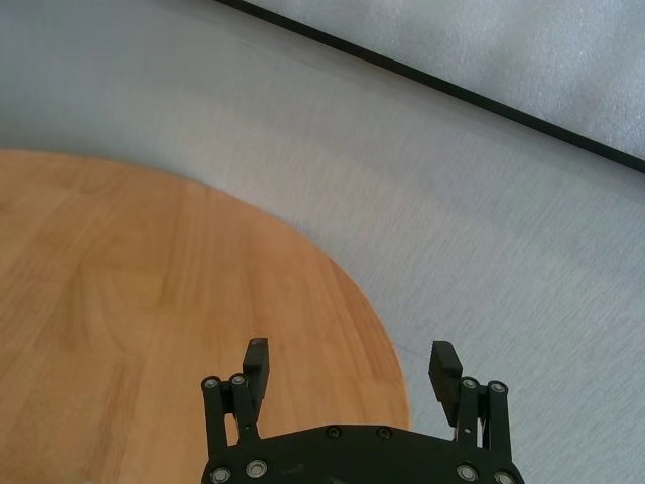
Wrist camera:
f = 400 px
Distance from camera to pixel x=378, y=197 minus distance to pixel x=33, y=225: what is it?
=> Pixel x=378, y=197 is 144 mm farther back.
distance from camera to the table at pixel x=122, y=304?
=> The table at pixel x=122, y=304 sits about 340 mm away.
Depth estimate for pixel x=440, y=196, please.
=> Roughly 508 mm from the viewpoint.
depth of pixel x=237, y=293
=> Pixel x=237, y=293 sits about 403 mm away.
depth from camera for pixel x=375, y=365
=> Its depth is about 380 mm.
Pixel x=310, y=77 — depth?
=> Somewhere near 495 mm.
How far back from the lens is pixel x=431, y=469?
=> About 97 mm.
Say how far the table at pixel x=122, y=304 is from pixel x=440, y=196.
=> Around 382 mm, point to point.
